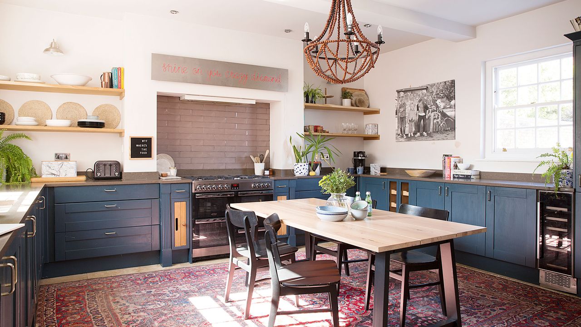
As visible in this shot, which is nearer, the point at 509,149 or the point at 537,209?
the point at 537,209

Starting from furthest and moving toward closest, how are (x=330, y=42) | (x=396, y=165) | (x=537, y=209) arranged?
(x=396, y=165) > (x=537, y=209) > (x=330, y=42)

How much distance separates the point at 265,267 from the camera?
10.4ft

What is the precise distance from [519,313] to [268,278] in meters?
2.04

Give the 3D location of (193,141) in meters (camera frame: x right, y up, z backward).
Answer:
(-1.30, 0.30, -5.42)

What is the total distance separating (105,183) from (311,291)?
279 centimetres

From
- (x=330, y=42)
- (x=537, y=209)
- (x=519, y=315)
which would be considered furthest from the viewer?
(x=537, y=209)

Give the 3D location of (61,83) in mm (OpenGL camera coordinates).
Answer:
(-2514, 873, -4410)

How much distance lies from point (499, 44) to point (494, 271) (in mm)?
2704

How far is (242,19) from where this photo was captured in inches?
191

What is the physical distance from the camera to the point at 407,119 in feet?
20.0

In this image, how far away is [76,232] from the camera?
4.20 metres

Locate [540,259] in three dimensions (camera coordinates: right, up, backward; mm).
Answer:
(2418, -929, -3895)

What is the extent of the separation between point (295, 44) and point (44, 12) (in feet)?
10.1

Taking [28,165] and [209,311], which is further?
[28,165]

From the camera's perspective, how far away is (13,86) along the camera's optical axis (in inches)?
169

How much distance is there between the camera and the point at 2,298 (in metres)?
1.45

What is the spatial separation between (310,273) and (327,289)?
17 centimetres

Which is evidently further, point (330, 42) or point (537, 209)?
point (537, 209)

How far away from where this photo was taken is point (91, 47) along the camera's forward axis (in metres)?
4.81

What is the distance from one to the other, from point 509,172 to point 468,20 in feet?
6.29

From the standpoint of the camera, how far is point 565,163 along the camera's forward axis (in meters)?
4.05

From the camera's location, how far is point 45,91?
180 inches
